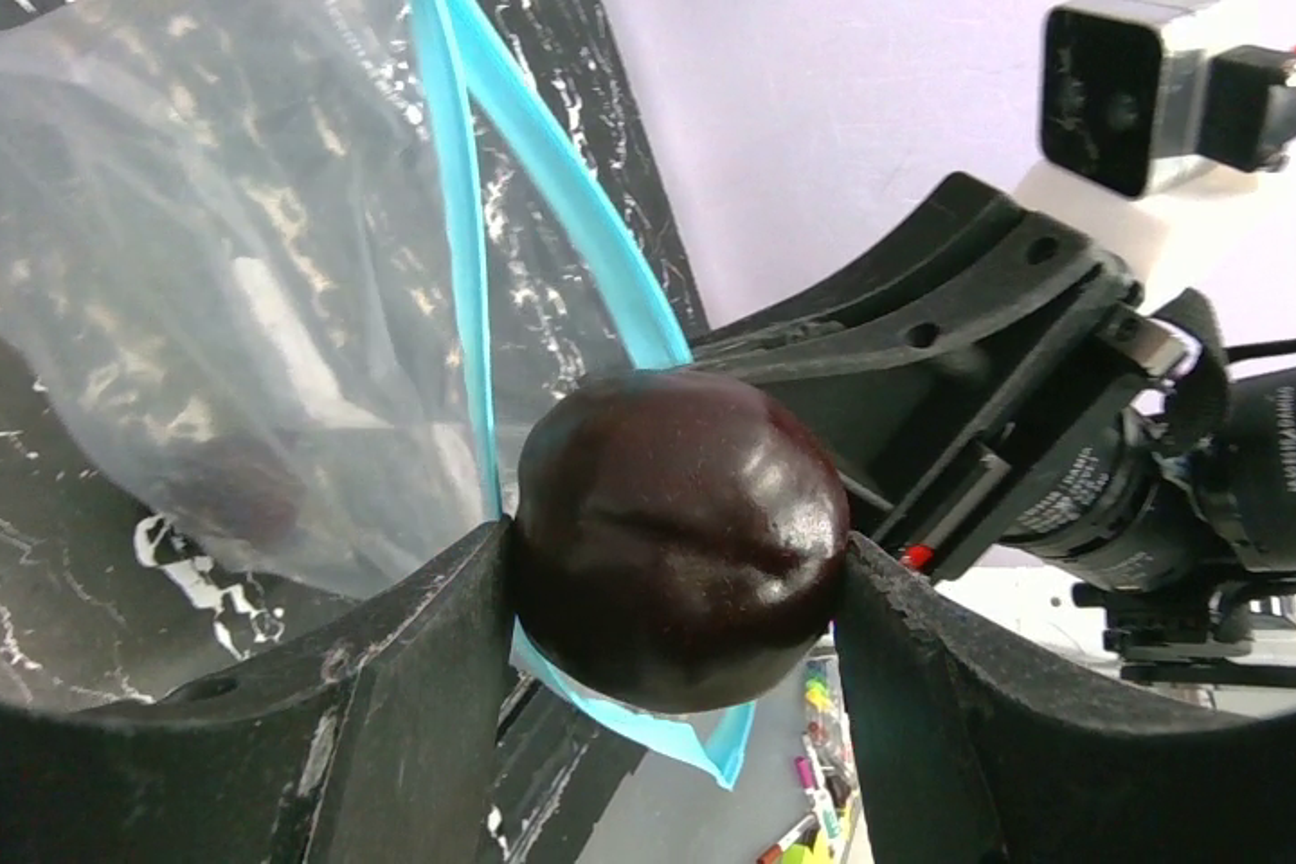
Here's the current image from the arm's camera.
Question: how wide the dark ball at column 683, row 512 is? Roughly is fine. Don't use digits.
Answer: five centimetres

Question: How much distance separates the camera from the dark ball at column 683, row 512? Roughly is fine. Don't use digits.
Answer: twelve centimetres

